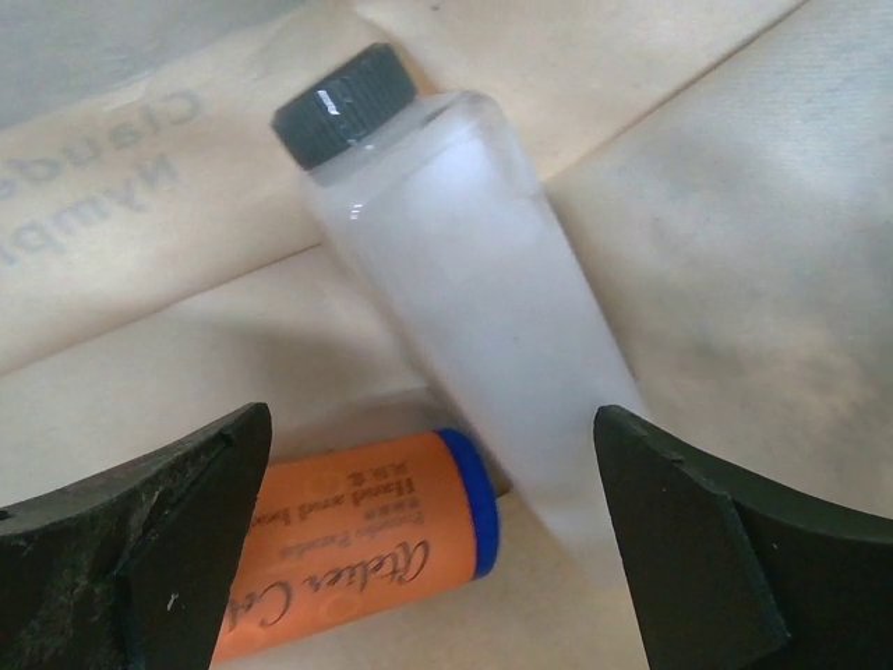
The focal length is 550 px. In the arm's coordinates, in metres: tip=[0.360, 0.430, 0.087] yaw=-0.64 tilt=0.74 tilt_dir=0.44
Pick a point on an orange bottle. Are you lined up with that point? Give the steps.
Orange bottle: at (349, 559)
Going straight down, the gripper lands at: (370, 358)
Error right in the picture ~ -0.023 m
Error up in the picture ~ -0.041 m
Picture right, in the arm's axes = (cos(yaw), sin(yaw)) = (cos(-0.64), sin(-0.64)) = (0.802, -0.597)
Picture up, in the arm's axes = (-sin(yaw), cos(yaw)) = (0.597, 0.802)
Move = error right * picture right + error up * picture up = -0.023 * (0.802, -0.597) + (-0.041) * (0.597, 0.802) = (-0.043, -0.019) m
Goal = tip + move = (0.360, 0.430) + (-0.043, -0.019) = (0.317, 0.411) m
Distance to move = sqrt((-0.043)**2 + (-0.019)**2) = 0.047 m
Lined up (within 0.02 m)? 0.047 >= 0.02, so no
